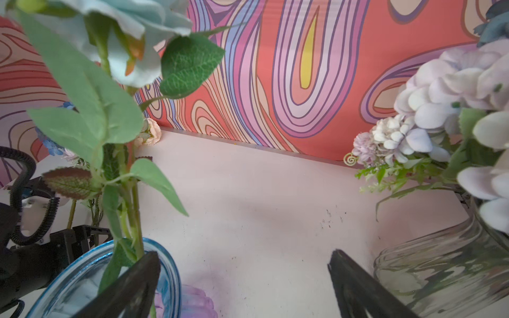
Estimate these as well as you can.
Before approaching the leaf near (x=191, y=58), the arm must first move 23 millimeters left and 89 millimeters up.
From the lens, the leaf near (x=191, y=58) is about 83 millimeters away.
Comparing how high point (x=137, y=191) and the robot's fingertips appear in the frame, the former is higher.
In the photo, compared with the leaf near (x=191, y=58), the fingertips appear lower.
